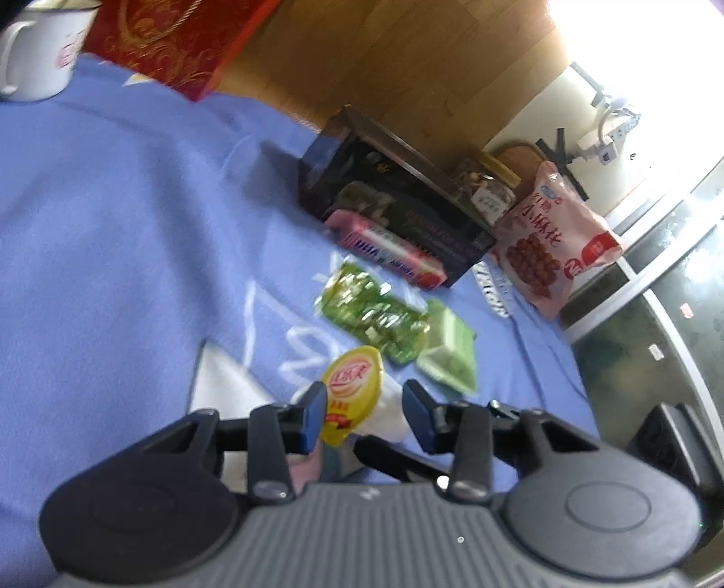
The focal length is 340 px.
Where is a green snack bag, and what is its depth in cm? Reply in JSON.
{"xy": [360, 305], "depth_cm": 24.1}
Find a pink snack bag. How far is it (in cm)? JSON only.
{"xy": [551, 237], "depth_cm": 53.4}
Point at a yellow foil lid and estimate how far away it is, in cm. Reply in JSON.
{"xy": [353, 378], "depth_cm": 14.4}
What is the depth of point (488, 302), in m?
0.444
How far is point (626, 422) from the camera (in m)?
0.517
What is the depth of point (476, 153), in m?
0.482
